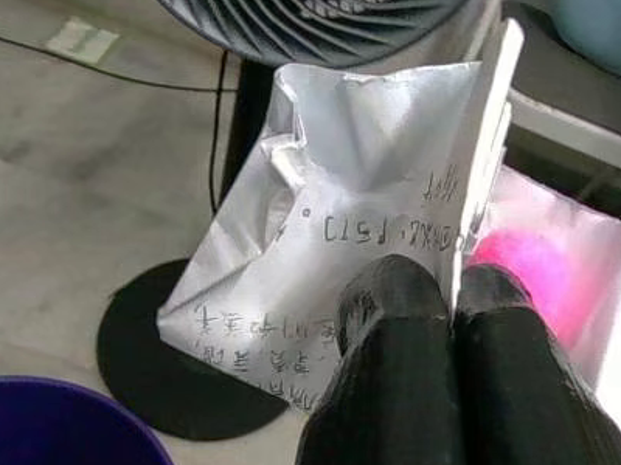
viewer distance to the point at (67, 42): 49.9 inches
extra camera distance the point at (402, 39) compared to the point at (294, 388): 11.8 inches
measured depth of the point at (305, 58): 17.5 inches
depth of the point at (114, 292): 37.2 inches
